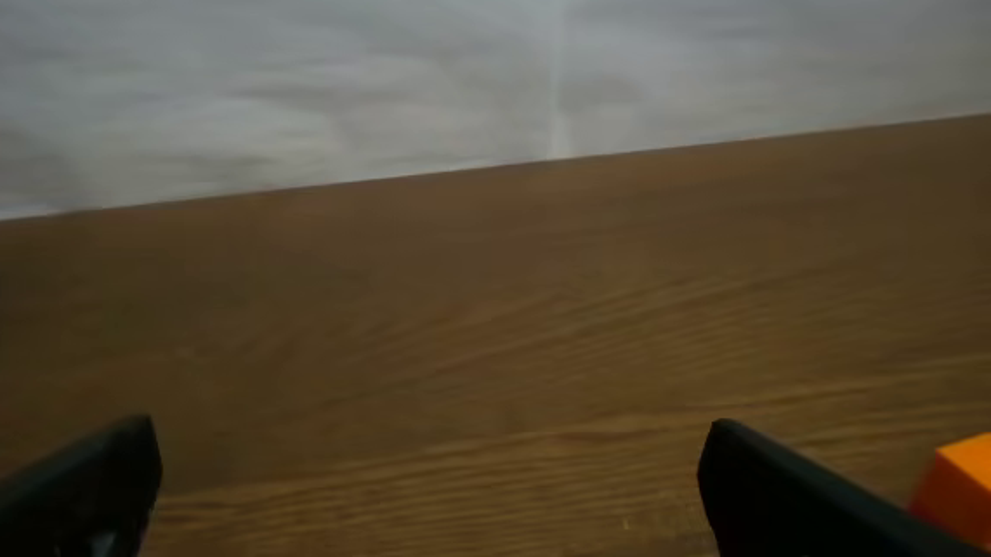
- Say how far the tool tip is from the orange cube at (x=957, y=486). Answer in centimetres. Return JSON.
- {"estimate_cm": 23}
